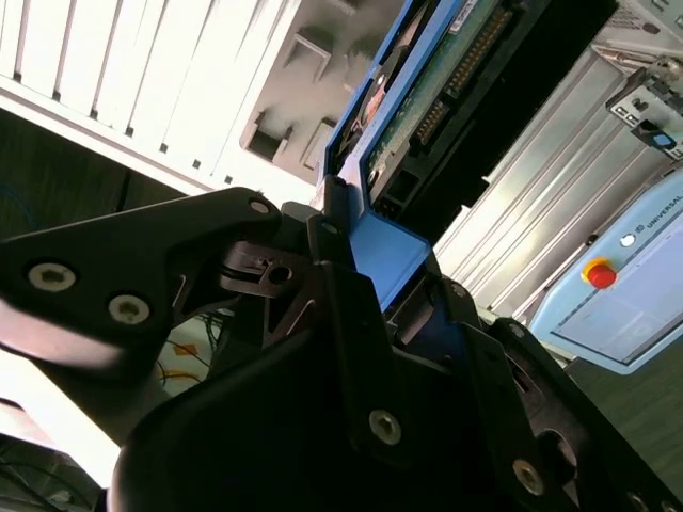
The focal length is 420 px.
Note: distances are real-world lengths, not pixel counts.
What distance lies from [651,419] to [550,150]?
2190 mm

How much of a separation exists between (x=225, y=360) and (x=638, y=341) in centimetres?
108.4

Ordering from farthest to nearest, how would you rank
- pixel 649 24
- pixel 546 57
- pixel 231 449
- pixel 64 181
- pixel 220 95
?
pixel 64 181 > pixel 220 95 > pixel 649 24 > pixel 546 57 > pixel 231 449

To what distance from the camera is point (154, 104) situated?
0.458 m

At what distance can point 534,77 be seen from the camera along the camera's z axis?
11.2 cm

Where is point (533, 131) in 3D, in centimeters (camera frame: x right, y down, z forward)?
(21.5, -13.7, 47.0)

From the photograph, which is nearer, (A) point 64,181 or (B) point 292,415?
(B) point 292,415

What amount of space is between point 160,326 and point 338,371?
0.102ft

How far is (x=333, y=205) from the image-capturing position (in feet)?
0.464

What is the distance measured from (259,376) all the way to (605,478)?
75 mm

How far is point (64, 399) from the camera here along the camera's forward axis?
0.209 feet

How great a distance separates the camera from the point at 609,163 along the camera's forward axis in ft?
1.603

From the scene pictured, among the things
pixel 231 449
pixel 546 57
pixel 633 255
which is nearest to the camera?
pixel 231 449

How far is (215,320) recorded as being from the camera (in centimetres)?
143.8

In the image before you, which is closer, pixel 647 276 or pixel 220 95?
pixel 220 95

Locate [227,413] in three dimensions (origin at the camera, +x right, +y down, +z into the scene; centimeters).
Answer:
(-1.7, 2.4, 6.3)

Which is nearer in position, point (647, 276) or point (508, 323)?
point (508, 323)

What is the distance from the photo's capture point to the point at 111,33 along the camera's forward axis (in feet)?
1.382

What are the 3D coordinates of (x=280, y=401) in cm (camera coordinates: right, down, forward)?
(-1.0, 2.4, 6.9)

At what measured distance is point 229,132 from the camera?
1.553 feet

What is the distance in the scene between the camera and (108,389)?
67 mm

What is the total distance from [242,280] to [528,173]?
1.544 feet

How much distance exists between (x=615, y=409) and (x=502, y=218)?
1980 mm
